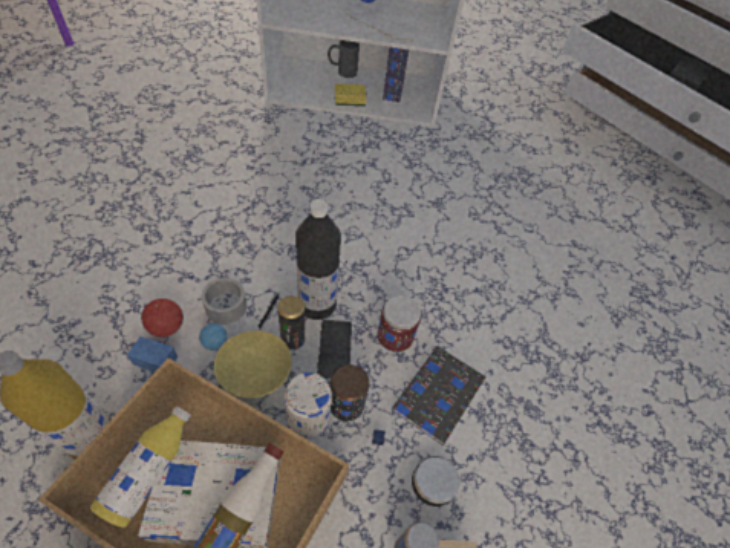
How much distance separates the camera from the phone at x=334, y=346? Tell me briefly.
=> 1.048 m, roughly.
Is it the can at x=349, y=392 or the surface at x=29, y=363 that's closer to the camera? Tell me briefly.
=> The surface at x=29, y=363 is nearer the lens.
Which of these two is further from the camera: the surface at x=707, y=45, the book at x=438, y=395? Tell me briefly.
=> The surface at x=707, y=45, I'd say.
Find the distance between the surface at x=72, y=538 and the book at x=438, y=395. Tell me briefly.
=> Approximately 0.699 m.
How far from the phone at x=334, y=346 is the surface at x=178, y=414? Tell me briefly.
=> Just about 0.351 m.
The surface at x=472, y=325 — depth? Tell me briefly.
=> 1.125 m from the camera.
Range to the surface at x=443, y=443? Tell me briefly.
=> It's 0.938 m away.
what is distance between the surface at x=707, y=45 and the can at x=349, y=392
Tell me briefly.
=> Around 1.344 m, point to point.
